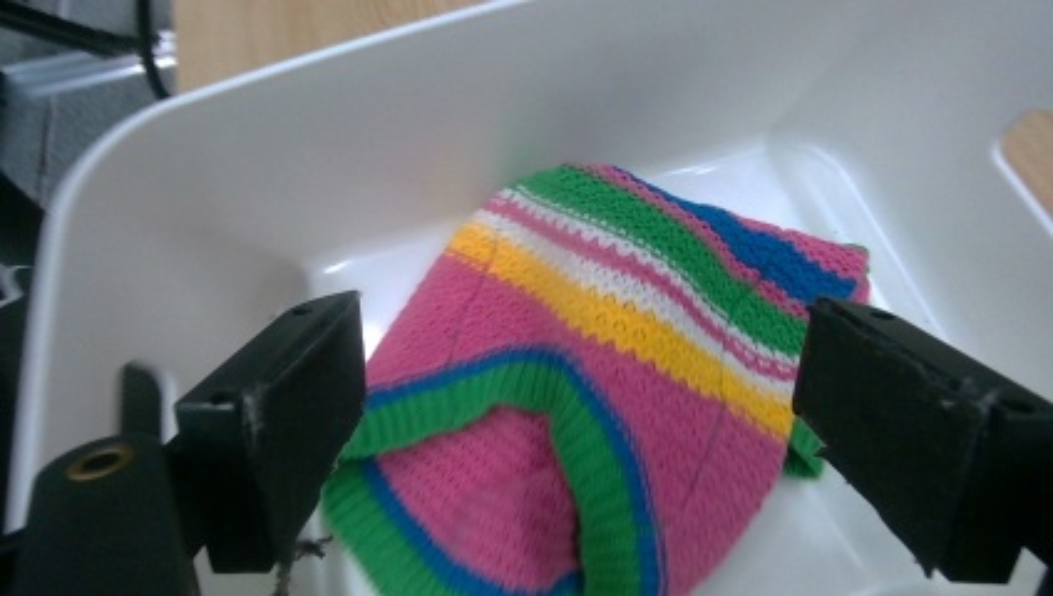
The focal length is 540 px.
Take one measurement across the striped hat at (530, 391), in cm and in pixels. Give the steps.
True span ≈ 14.2 cm
Opposite edges: (381, 344), (781, 472)
Apparent span = sqrt((781 - 381)^2 + (472 - 344)^2) = 420 px
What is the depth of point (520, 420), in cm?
18.6
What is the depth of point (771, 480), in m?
0.163
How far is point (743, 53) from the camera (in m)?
0.195
